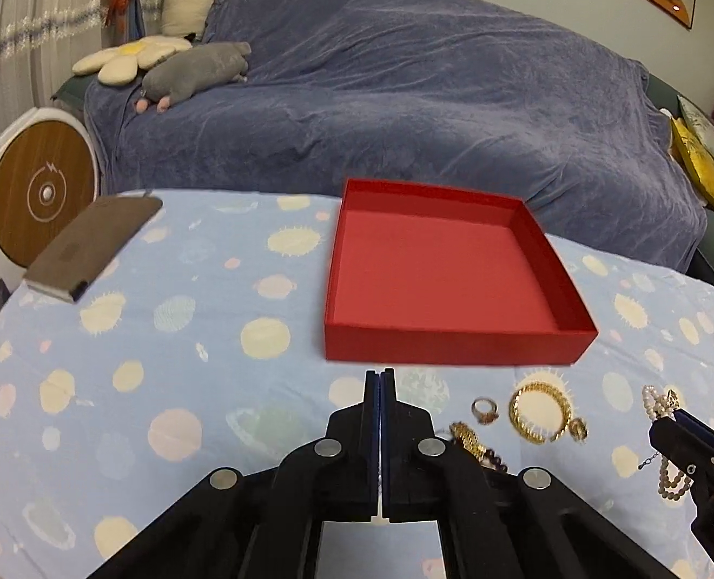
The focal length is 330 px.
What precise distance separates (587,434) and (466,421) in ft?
0.388

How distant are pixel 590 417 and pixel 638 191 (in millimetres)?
929

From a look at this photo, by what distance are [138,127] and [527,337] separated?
3.867ft

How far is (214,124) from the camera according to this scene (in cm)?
80.8

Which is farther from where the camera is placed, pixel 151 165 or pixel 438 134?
pixel 151 165

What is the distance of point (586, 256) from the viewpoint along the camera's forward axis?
1.376 feet

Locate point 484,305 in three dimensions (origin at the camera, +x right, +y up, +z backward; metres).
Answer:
(0.131, -0.017, -0.328)

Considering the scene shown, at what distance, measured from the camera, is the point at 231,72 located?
994 mm

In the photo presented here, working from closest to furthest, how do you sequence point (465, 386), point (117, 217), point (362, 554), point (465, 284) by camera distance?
point (362, 554) < point (465, 386) < point (465, 284) < point (117, 217)

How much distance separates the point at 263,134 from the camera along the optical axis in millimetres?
808

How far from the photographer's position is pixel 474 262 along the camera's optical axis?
0.380 metres

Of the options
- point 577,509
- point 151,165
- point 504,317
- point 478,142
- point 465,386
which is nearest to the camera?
point 577,509

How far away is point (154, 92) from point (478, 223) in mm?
1097

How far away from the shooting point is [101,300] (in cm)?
29.9

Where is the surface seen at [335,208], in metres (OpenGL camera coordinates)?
(-0.030, 0.110, -0.447)

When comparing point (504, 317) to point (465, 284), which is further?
point (465, 284)

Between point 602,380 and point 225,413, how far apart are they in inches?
13.75

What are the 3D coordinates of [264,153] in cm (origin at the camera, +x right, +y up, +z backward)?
(-25.5, 36.7, -83.2)

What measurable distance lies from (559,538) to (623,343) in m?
0.383

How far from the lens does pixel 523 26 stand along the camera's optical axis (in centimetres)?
92.8

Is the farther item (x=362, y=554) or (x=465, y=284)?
(x=465, y=284)

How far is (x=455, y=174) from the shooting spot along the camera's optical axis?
79.7 centimetres

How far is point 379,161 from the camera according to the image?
0.811 metres
